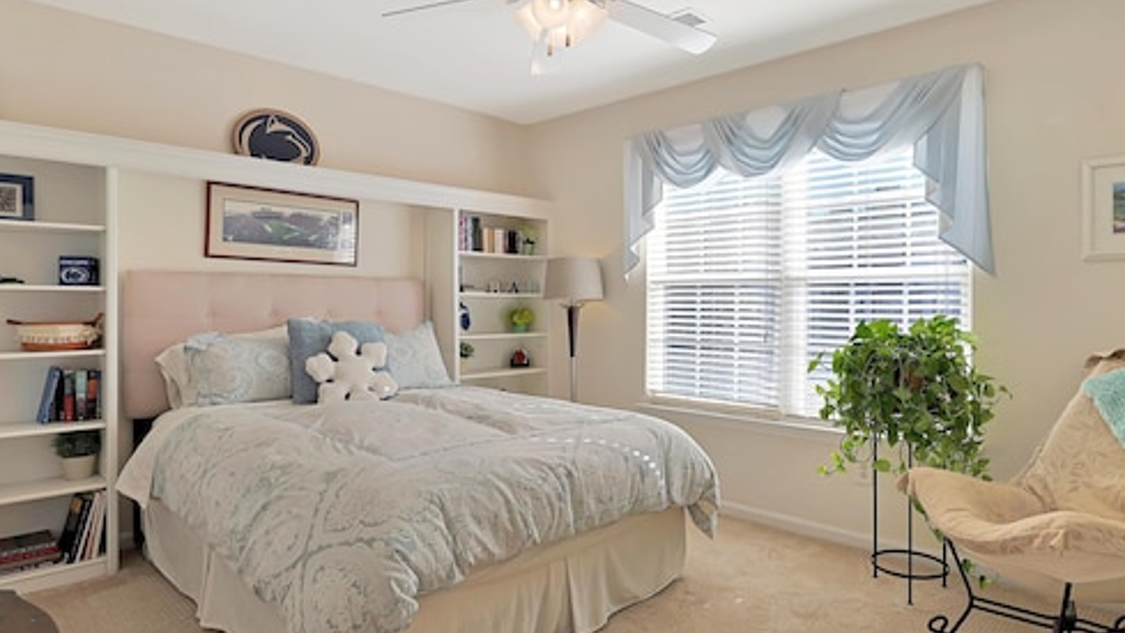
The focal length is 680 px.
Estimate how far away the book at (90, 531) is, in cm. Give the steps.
Endpoints: (97, 491), (88, 561)
True size: about 31.4 cm
Size in the image = sqrt((97 - 88)^2 + (561 - 491)^2) = 71 px
Depth = focal length * true size / size in the image = 680 * 31.4 / 71 = 300.7 cm
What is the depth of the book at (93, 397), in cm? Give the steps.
Endpoints: (93, 369), (92, 419)
True size: about 22.7 cm
Size in the image = sqrt((93 - 92)^2 + (419 - 369)^2) = 50 px
Depth = focal length * true size / size in the image = 680 * 22.7 / 50 = 308.7 cm
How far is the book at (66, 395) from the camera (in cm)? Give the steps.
Endpoints: (67, 369), (65, 422)
True size: about 23.5 cm
Size in the image = sqrt((67 - 65)^2 + (422 - 369)^2) = 53 px
Depth = focal length * true size / size in the image = 680 * 23.5 / 53 = 301.5 cm
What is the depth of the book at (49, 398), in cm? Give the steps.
Endpoints: (57, 367), (45, 424)
True size: about 25.7 cm
Size in the image = sqrt((57 - 45)^2 + (424 - 367)^2) = 58 px
Depth = focal length * true size / size in the image = 680 * 25.7 / 58 = 301.3 cm
